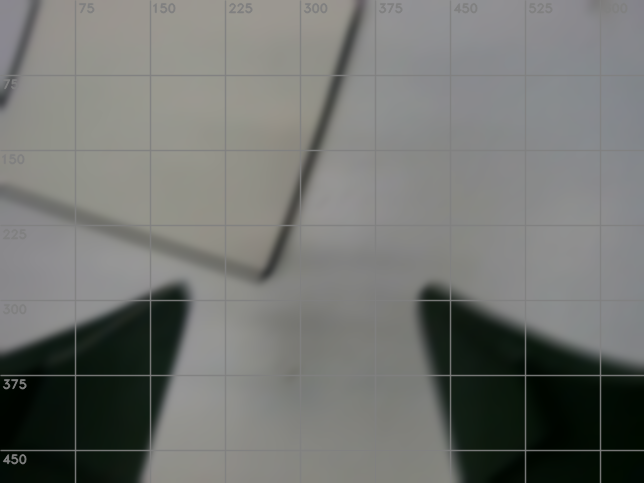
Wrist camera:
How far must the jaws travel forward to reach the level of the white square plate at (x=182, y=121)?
17.0 cm
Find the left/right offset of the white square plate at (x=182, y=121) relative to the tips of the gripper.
Left by 9.4 cm
